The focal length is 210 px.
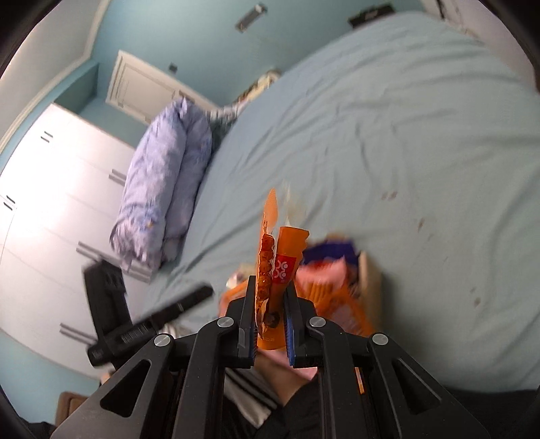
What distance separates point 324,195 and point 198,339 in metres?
0.28

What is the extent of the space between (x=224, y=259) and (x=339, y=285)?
1.112ft

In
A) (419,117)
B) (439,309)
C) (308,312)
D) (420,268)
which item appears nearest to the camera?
(308,312)

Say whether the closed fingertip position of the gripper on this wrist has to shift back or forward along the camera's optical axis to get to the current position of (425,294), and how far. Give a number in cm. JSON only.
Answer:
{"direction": "forward", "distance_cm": 2.3}

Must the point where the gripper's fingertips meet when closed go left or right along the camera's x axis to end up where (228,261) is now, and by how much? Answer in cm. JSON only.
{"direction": "left", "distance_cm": 8.2}

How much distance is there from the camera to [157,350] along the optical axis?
0.183 ft

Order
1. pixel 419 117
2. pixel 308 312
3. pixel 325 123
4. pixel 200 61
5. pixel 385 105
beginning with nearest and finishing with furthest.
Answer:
pixel 308 312 → pixel 419 117 → pixel 385 105 → pixel 325 123 → pixel 200 61

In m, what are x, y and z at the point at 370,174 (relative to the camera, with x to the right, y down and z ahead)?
(0.139, -0.076, 0.261)

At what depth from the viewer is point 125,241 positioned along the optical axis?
2.551 feet

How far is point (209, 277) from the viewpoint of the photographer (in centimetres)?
45.4

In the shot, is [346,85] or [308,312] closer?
[308,312]

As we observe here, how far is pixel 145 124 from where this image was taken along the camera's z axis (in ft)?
8.10

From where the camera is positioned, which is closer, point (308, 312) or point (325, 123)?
point (308, 312)

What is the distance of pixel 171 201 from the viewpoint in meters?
0.87

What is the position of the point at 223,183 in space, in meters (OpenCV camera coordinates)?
(-0.145, -0.146, 0.654)

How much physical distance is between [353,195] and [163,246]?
81.1 centimetres

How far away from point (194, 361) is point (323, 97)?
1.820 feet

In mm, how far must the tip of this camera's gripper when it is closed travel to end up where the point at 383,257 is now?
143

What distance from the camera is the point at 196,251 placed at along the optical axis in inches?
22.38

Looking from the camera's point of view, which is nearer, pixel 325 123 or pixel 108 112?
pixel 325 123

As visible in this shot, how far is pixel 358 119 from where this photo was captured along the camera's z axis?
31.8 cm

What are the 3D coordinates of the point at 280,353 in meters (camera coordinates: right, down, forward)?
(0.010, 0.101, 0.151)

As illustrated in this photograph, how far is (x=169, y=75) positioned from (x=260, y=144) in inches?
85.51

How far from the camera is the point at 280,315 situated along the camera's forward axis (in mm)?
94

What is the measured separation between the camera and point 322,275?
0.14 meters

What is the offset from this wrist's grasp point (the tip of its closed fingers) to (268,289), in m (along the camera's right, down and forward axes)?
(-0.001, -0.010, -0.037)

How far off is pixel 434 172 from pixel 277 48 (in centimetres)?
187.7
